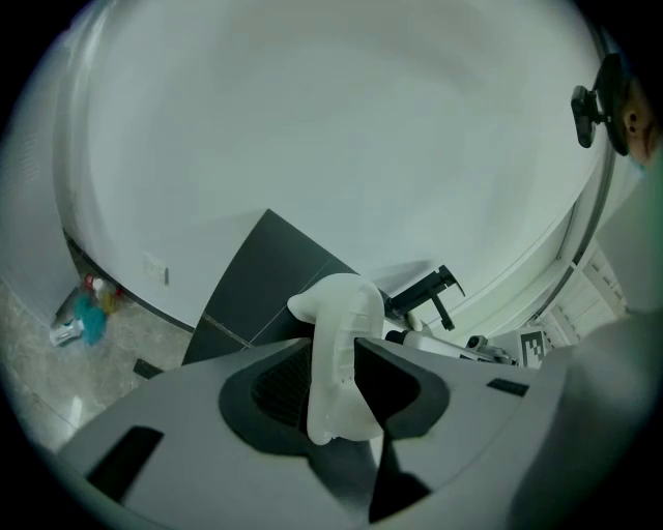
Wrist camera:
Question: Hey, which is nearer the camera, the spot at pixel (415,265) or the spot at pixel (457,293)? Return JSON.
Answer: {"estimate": "spot at pixel (415,265)"}

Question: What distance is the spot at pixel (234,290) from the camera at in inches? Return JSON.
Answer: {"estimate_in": 5.4}

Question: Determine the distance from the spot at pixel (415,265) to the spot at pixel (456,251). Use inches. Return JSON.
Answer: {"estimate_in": 5.1}

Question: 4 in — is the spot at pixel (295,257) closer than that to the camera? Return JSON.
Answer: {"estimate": false}

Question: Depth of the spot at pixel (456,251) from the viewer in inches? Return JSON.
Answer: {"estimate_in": 14.5}

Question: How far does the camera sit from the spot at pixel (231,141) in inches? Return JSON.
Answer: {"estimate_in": 6.9}

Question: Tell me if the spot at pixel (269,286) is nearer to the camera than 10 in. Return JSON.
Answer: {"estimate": true}

